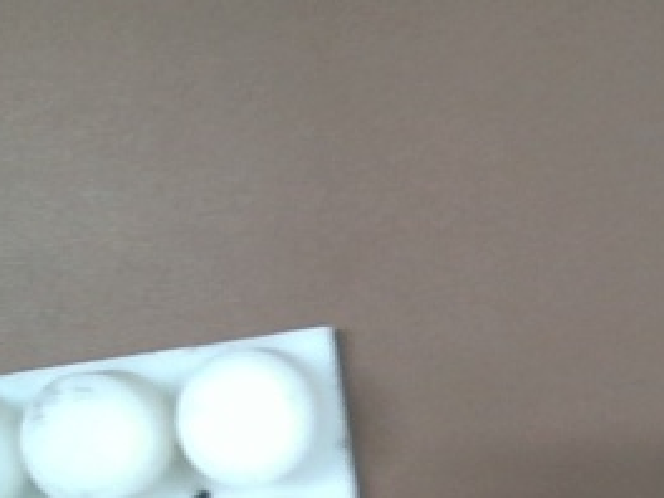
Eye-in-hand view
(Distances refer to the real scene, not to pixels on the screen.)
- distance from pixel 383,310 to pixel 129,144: 66mm
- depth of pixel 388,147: 209mm
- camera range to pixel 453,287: 204mm
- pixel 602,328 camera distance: 198mm
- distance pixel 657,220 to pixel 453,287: 44mm
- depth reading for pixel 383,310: 206mm
